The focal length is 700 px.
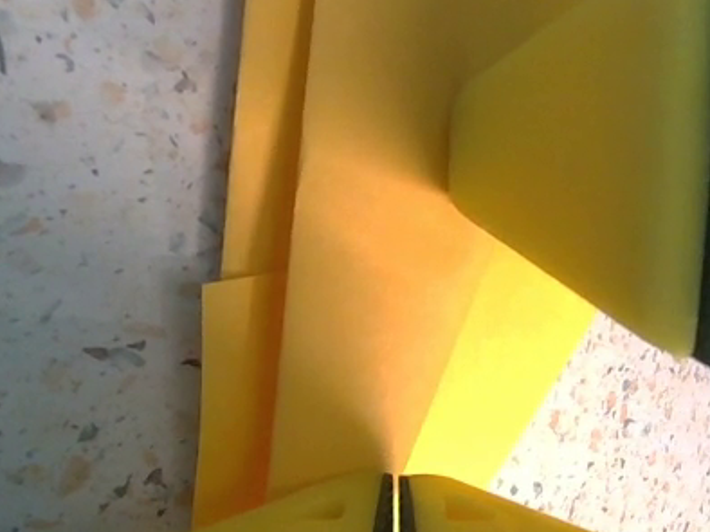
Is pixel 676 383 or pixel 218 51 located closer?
pixel 218 51

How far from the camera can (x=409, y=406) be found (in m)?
0.10

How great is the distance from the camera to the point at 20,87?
2.71 inches

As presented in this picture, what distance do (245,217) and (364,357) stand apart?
2.5cm

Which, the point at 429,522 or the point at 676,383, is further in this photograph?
the point at 676,383

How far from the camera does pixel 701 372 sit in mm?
174

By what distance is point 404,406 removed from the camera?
0.10m

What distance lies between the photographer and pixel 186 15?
0.08 metres

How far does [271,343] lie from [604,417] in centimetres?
8.9

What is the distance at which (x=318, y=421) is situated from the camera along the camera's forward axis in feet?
0.30

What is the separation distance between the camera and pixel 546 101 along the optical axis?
0.07m

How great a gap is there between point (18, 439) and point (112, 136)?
0.03 meters

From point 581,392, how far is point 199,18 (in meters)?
0.10

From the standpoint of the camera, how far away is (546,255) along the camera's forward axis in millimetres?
71

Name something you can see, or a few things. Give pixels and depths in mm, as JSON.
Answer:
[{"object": "paper", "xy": [386, 177], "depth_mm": 91}]

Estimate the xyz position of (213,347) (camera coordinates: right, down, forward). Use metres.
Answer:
(-0.017, 0.010, 0.085)

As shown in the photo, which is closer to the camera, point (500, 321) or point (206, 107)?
point (206, 107)

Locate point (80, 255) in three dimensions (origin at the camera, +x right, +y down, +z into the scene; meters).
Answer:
(-0.029, -0.001, 0.075)
